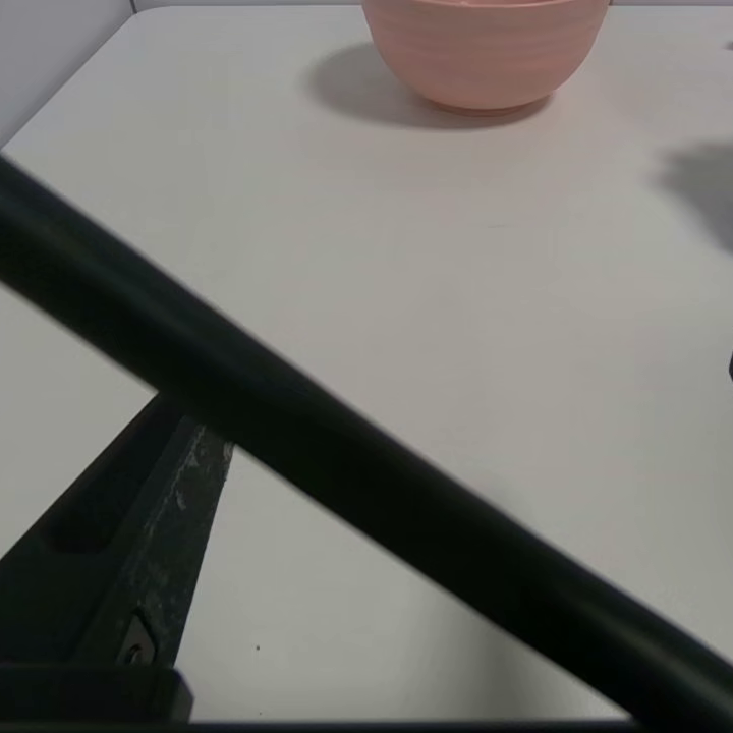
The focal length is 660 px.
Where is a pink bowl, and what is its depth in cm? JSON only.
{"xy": [486, 54], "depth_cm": 33.7}
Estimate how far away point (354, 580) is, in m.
0.186
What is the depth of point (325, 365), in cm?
24.7
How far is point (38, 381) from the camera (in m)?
0.243
